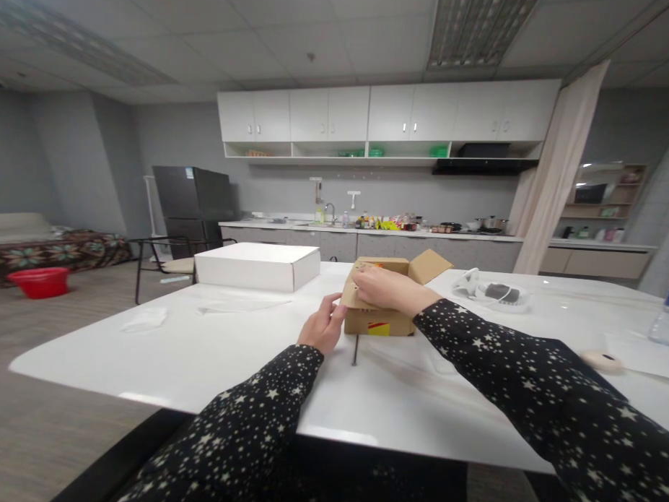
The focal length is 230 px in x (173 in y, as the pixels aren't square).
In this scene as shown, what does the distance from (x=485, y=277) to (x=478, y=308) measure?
28.40 inches

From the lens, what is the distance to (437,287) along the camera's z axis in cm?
72.8

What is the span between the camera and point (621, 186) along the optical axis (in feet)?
6.79

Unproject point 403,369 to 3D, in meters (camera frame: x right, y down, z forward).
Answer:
(0.119, 0.269, 0.370)

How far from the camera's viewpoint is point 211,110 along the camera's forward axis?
2674 mm

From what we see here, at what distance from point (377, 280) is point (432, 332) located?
0.11 m

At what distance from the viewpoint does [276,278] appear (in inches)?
29.19

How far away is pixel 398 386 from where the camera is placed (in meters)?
0.33

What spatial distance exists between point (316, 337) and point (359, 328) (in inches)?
5.66

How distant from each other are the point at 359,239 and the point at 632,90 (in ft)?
9.29

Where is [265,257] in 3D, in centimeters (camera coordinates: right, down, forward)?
(-21.3, 3.0, 76.4)

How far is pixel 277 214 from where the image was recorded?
3.15 m

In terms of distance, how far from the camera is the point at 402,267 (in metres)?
0.62

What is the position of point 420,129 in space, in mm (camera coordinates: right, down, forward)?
(818, -1526, 2065)

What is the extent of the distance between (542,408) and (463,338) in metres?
0.09

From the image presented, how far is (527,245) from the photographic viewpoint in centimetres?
192.5

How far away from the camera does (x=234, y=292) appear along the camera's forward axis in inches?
29.86
